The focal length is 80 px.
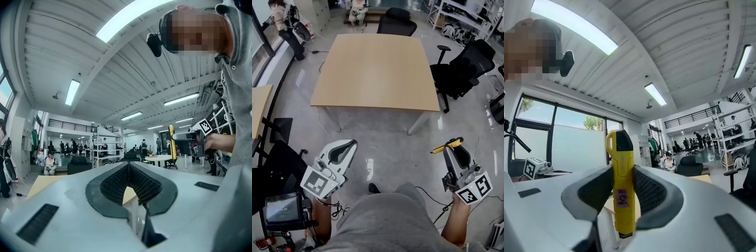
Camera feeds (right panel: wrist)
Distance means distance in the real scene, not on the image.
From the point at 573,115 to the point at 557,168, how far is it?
1501mm

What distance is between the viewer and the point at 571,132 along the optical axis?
6.620 feet

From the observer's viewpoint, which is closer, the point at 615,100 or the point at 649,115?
the point at 615,100

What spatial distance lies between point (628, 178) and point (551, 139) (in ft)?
7.68

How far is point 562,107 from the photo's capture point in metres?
1.92

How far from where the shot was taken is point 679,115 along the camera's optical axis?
203.03 inches

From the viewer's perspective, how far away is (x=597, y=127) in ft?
9.10

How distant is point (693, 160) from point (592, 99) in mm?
2794

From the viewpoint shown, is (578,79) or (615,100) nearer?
(578,79)

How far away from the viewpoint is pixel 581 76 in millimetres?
1563

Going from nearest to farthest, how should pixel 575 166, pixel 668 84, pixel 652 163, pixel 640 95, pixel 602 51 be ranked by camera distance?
1. pixel 602 51
2. pixel 575 166
3. pixel 668 84
4. pixel 640 95
5. pixel 652 163

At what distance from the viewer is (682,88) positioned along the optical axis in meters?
2.32

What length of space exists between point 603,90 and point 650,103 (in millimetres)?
1825

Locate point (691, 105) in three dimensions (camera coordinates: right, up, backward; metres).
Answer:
(2.717, 0.872, -3.288)

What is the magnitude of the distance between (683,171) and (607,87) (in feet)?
8.25

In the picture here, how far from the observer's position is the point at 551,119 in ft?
5.37

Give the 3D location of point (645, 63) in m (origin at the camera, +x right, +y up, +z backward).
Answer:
(0.344, 1.293, -1.519)

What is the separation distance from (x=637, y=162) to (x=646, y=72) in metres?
2.94

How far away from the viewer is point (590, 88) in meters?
2.00

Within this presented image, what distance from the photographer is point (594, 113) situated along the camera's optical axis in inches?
107.49

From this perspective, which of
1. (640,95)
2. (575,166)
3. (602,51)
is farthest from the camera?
(640,95)

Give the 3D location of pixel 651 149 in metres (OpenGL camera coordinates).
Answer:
(1.088, -1.198, -4.201)
